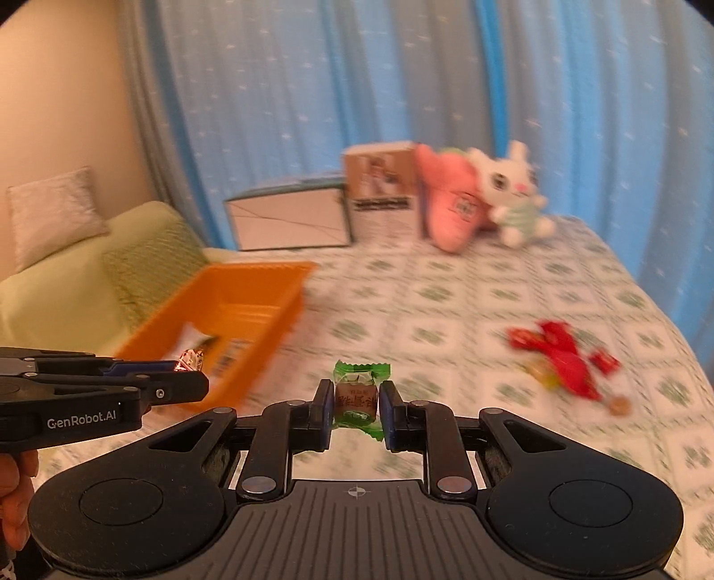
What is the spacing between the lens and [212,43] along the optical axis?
0.860m

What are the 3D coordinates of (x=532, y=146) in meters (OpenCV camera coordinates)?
(0.397, -0.365, 0.610)

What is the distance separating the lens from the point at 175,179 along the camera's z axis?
51.19 inches

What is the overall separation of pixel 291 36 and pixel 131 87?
1.010 metres

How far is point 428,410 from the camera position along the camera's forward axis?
0.091 m

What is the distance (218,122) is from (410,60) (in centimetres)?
80.4

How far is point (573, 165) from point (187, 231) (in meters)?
1.398

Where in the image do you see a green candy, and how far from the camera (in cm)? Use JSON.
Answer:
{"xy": [357, 397], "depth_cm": 13.1}

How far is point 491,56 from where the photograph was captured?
53.5 centimetres

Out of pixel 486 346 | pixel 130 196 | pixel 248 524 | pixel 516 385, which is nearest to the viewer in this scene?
pixel 248 524

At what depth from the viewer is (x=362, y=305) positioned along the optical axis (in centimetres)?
47.4

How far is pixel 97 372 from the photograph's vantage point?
0.165m

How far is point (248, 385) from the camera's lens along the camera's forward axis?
35.3 centimetres

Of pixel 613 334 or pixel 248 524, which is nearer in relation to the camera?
pixel 248 524

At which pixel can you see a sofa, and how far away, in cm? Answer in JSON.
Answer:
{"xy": [85, 272], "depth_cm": 99.2}

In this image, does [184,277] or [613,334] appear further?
[184,277]

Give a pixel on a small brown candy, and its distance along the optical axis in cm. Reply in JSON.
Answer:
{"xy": [619, 406], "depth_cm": 24.0}

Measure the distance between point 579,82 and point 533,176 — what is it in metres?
0.324

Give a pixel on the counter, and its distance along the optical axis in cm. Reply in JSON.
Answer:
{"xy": [446, 312], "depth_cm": 42.4}

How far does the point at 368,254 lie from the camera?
0.613m

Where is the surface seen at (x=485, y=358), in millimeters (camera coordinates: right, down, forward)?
(144, 55, 349)
